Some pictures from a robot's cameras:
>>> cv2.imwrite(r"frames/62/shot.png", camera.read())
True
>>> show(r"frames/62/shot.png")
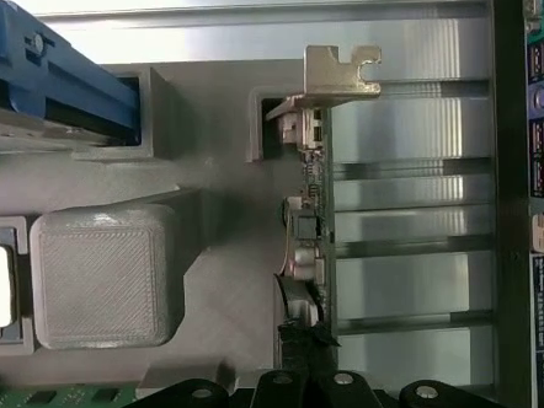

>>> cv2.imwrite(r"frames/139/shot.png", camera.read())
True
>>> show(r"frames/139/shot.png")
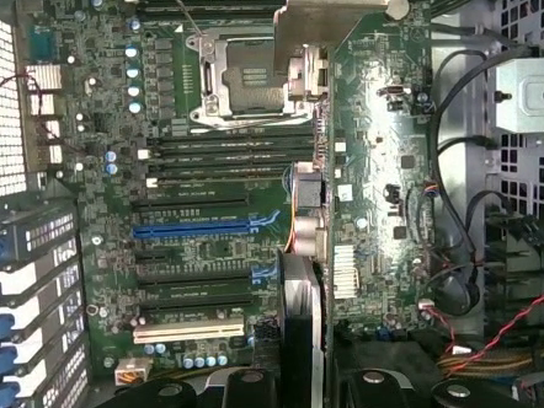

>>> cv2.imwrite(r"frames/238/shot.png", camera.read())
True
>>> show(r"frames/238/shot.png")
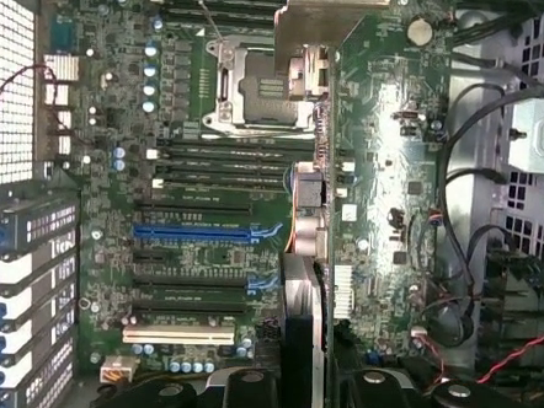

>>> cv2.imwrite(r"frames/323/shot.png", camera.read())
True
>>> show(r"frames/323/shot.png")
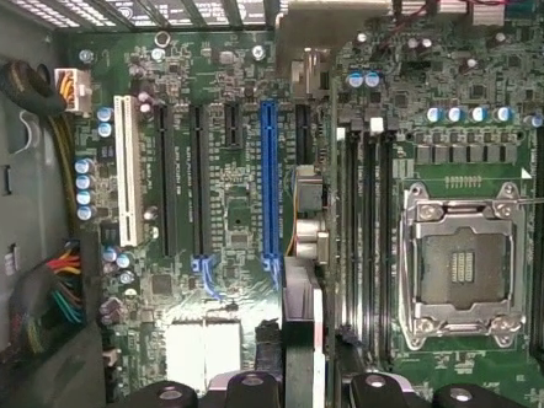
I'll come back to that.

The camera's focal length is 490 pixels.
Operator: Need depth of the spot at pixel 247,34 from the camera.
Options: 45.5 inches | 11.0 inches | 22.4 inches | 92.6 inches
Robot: 11.0 inches
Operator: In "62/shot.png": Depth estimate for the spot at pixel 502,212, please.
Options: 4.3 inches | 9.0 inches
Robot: 9.0 inches
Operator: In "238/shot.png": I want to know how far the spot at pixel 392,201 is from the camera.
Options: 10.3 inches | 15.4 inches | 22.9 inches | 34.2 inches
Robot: 15.4 inches
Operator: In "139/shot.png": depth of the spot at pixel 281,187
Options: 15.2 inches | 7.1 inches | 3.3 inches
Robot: 15.2 inches
